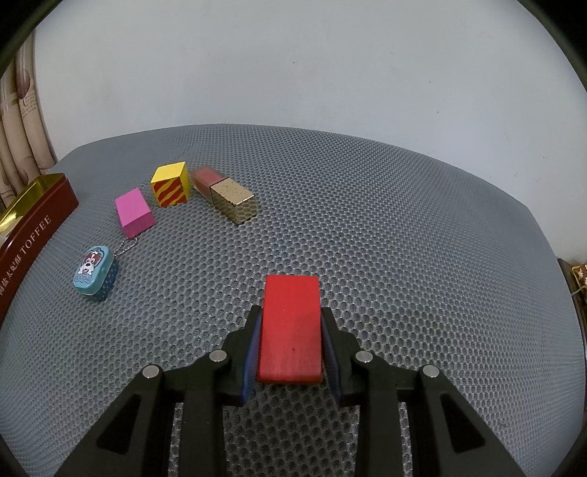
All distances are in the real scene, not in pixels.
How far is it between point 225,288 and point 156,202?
147 millimetres

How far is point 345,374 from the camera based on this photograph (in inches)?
2.75

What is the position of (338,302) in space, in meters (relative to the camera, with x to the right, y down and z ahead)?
(0.033, 0.045, 0.160)

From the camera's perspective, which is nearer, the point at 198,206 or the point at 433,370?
the point at 433,370

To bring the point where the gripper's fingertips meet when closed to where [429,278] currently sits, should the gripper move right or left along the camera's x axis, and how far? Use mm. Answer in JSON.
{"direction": "right", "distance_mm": 121}

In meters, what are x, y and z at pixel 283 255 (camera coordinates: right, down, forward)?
(-0.008, 0.013, 0.187)

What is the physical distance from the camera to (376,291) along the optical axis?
16.9 cm

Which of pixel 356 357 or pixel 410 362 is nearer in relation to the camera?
pixel 356 357

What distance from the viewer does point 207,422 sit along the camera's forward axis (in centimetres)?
4.4

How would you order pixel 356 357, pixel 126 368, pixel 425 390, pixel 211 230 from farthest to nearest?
pixel 211 230 > pixel 126 368 > pixel 356 357 > pixel 425 390

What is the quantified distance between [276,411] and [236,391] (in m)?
0.067

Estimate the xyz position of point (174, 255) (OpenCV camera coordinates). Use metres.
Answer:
(-0.103, 0.014, 0.178)

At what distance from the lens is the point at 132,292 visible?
151 mm

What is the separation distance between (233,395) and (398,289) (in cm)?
15.2

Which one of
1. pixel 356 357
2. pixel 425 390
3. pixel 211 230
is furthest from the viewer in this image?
pixel 211 230

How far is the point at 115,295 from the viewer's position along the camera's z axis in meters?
0.147

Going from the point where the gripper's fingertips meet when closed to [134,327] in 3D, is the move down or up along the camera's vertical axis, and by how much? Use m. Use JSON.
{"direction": "down", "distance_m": 0.030}

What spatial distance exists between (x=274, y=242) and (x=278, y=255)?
0.015 m

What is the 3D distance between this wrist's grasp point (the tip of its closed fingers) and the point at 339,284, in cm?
5.4

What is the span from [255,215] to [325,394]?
0.165 meters

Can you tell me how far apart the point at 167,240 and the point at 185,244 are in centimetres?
2.1

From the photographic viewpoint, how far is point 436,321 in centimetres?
14.8

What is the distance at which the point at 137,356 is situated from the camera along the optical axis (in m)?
0.118

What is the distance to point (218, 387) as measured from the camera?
0.206 feet

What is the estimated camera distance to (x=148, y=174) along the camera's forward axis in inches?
10.77

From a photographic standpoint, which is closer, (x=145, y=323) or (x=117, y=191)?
(x=145, y=323)

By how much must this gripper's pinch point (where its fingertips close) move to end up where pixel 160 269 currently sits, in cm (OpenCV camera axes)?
(-11.4, -1.2, 3.9)
